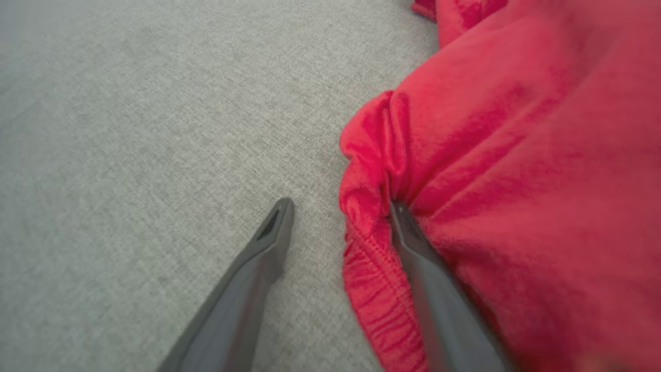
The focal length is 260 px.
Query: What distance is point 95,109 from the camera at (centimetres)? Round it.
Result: 14 cm.
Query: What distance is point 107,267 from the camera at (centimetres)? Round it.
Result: 9 cm.
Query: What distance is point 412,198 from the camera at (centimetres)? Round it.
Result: 9 cm.
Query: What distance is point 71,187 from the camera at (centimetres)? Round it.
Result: 11 cm.
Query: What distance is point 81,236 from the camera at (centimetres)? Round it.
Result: 10 cm.
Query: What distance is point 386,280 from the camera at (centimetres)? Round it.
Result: 8 cm.
